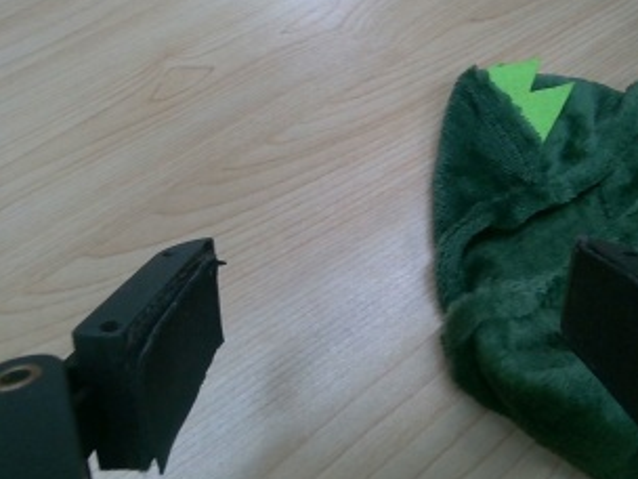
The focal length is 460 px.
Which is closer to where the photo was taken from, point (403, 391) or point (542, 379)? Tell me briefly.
Of point (542, 379) and point (403, 391), the one nearer the lens is point (542, 379).
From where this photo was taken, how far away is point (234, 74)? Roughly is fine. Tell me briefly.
Point (234, 74) has a depth from the camera of 208 millimeters.
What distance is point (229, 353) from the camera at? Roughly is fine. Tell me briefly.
Seen from the camera, point (229, 353) lies at a depth of 159 millimeters.
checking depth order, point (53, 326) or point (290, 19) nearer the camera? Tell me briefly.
Of point (53, 326) and point (290, 19), the camera is closer to point (53, 326).
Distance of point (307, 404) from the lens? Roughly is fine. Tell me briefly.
From where the picture was taken, point (307, 404) is about 152 millimeters away.
